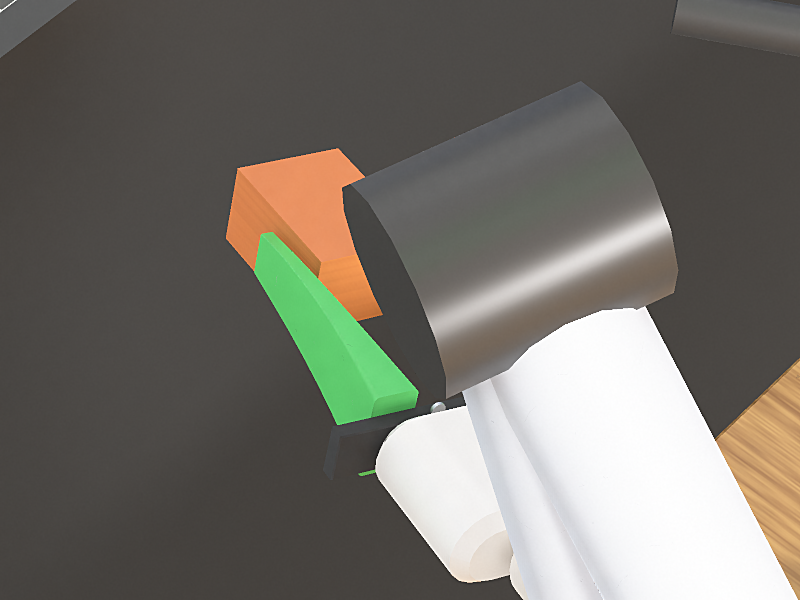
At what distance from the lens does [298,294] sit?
2.737 ft

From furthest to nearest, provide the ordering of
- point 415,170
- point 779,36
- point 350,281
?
point 779,36 → point 350,281 → point 415,170

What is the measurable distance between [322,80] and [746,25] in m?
0.22

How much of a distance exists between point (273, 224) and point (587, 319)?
274 millimetres

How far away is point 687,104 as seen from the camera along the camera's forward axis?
148.0cm

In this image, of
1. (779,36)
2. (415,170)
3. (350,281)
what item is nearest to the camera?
(415,170)

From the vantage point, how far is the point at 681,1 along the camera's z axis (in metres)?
1.08

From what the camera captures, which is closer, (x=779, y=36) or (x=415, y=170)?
(x=415, y=170)

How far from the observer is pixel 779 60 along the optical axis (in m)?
1.54

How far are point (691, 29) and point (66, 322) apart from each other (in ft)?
1.03

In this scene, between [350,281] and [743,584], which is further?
[350,281]

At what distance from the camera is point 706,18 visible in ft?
3.55

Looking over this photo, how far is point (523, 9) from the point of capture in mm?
1294

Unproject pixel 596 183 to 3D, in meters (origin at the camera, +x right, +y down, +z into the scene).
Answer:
(0.046, -0.027, 0.589)

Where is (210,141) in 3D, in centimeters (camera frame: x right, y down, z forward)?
(-8.7, -7.3, 116.1)

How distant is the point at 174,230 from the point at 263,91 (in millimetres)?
77

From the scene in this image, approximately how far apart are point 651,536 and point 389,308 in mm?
85

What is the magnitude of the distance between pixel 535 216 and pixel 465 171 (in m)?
0.02

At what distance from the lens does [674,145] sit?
4.909 ft

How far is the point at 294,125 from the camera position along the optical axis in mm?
1203

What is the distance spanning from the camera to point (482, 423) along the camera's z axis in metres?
0.63

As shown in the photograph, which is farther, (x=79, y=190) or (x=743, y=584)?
(x=79, y=190)

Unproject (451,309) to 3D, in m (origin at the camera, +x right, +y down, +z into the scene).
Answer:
(0.012, 0.002, 0.583)
